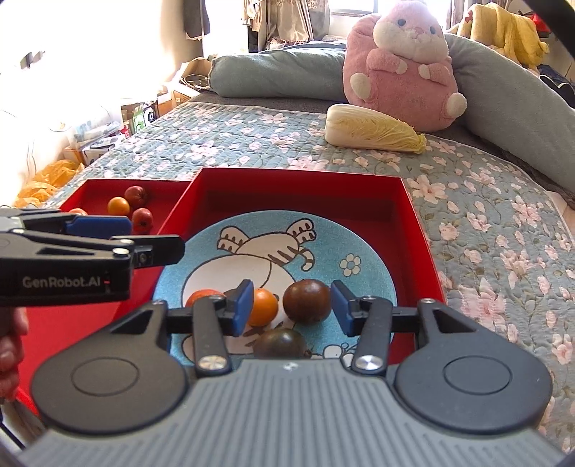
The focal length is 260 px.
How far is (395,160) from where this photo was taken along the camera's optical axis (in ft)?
1.464

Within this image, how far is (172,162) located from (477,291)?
0.502 meters

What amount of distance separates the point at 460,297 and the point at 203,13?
242.5cm

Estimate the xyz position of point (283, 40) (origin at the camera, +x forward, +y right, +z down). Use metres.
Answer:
(1.893, -0.070, -1.529)

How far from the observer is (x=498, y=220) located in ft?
1.057

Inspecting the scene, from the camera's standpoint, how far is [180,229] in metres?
0.252

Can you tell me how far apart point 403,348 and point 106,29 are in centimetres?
190.2

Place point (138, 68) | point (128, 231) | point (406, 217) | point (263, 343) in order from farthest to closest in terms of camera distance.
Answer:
point (138, 68) > point (406, 217) > point (128, 231) > point (263, 343)

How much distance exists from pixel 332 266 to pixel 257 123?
438 millimetres

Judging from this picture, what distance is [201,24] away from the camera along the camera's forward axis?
1655 millimetres

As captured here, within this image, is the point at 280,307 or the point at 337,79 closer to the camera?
the point at 280,307

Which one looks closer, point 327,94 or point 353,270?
point 353,270

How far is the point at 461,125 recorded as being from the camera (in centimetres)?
62.4

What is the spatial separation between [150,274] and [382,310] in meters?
0.190

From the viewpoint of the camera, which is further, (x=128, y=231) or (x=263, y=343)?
(x=128, y=231)

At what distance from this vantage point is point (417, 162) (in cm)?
44.3

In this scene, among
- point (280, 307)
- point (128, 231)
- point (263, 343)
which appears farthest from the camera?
point (280, 307)

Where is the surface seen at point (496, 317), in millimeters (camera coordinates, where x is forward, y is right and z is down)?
(205, 214, 101)

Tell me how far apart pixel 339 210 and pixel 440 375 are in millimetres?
266

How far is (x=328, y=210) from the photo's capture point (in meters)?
0.309

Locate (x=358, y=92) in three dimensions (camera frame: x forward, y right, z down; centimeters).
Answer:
(53.8, 15.0, -28.9)

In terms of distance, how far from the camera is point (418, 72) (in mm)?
495

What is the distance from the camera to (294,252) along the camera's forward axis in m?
0.274
